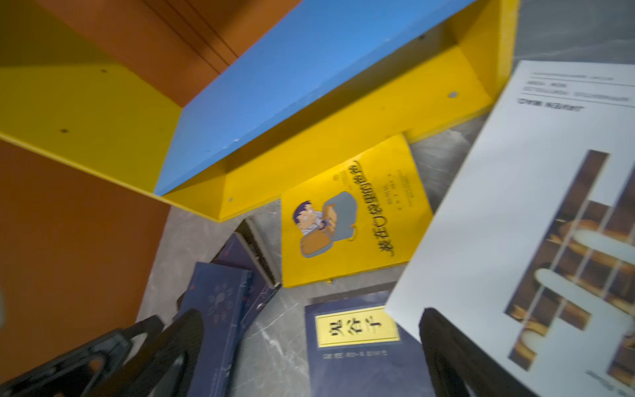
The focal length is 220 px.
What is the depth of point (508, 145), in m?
0.203
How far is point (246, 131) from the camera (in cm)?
27.2
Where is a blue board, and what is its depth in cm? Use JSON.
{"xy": [331, 37], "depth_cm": 24.2}
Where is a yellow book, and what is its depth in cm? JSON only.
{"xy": [358, 214], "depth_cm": 28.9}
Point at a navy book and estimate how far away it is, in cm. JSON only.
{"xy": [367, 360], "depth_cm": 22.6}
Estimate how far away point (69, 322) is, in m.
0.483
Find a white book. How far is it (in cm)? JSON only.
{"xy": [521, 265], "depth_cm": 17.1}
